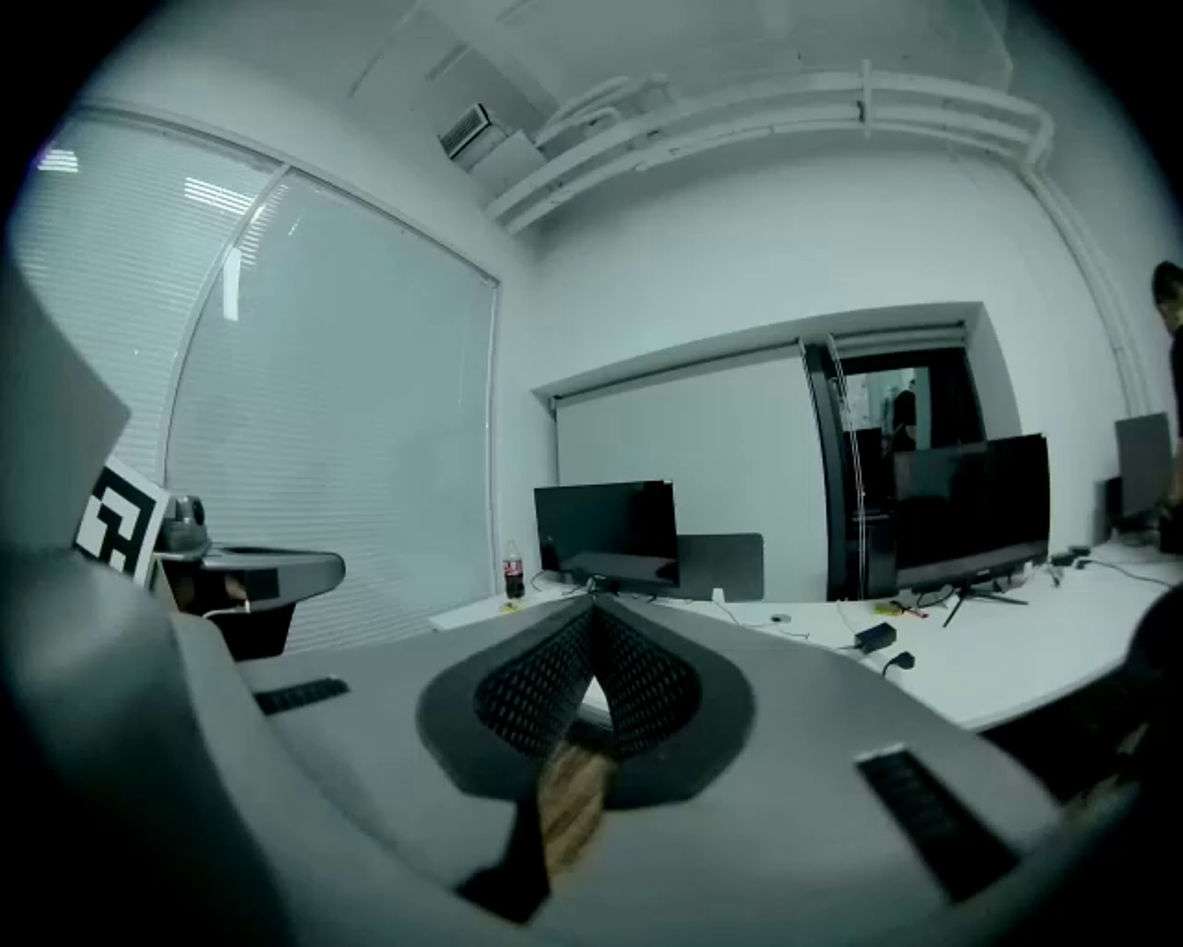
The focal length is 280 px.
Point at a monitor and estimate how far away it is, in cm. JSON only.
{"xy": [605, 531], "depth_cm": 103.5}
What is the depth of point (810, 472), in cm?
93.8
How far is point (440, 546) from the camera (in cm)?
103.3
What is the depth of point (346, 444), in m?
0.78
